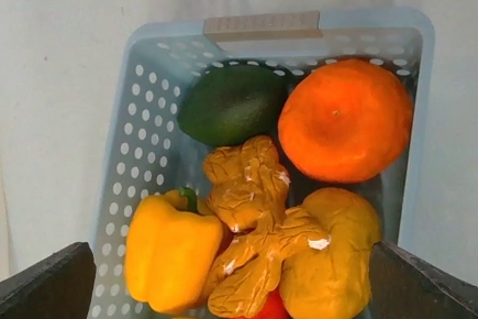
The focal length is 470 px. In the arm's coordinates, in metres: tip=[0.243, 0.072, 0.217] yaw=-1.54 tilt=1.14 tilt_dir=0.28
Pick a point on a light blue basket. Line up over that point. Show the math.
Light blue basket: pixel (295, 42)
Where the gripper would land: (347, 271)
Offset right in the picture ≈ -0.023 m
Offset up in the picture ≈ 0.143 m
Picture right, in the arm's axes = (cos(yaw), sin(yaw)) = (cos(-1.54), sin(-1.54)) = (0.031, -1.000)
Picture up, in the arm's axes = (-sin(yaw), cos(yaw)) = (1.000, 0.031)
Move = offset right × picture right + offset up × picture up = -0.023 × (0.031, -1.000) + 0.143 × (1.000, 0.031) = (0.142, 0.027) m
Goal = tip + move = (0.243, 0.072) + (0.142, 0.027) = (0.385, 0.099) m
Length of the move = √(0.142² + 0.027²) = 0.145 m
Lined up to begin with (within 0.02 m)? 0.145 ≥ 0.02, so no
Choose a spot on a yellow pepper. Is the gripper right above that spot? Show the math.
Yellow pepper: pixel (175, 235)
Where the gripper would land: (347, 271)
Offset right in the picture ≈ -0.109 m
Offset up in the picture ≈ 0.025 m
Picture right, in the arm's axes = (cos(yaw), sin(yaw)) = (cos(-1.54), sin(-1.54)) = (0.031, -1.000)
Picture up, in the arm's axes = (-sin(yaw), cos(yaw)) = (1.000, 0.031)
Move = offset right × picture right + offset up × picture up = -0.109 × (0.031, -1.000) + 0.025 × (1.000, 0.031) = (0.022, 0.110) m
Goal = tip + move = (0.243, 0.072) + (0.022, 0.110) = (0.265, 0.182) m
Length of the move = √(0.022² + 0.110²) = 0.112 m
Lined up (within 0.02 m)? 0.112 ≥ 0.02, so no
